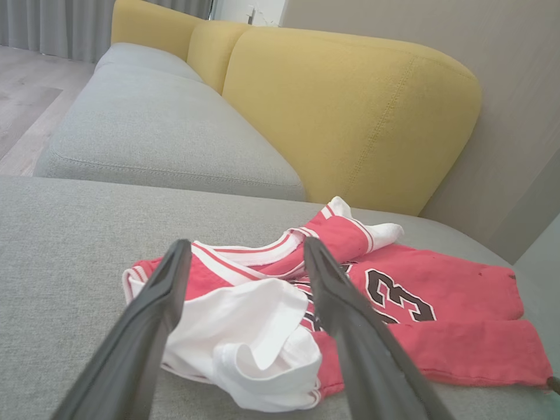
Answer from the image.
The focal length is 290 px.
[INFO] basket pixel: not visible
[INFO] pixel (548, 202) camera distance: 720 mm
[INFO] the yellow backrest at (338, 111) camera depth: 696 mm
